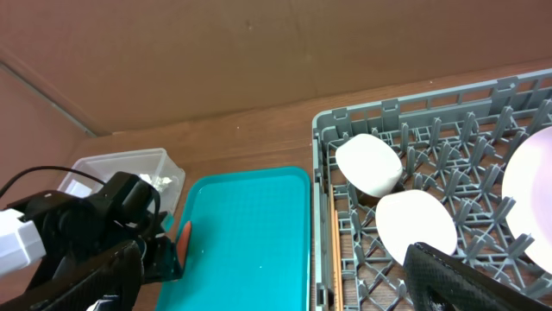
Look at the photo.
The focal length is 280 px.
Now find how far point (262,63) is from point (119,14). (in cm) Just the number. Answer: 33.8
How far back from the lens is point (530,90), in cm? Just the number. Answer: 48.1
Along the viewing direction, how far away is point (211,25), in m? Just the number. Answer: 0.615
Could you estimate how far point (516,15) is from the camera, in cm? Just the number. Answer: 52.3
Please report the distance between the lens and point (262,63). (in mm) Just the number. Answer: 681
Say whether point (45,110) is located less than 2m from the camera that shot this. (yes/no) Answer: yes
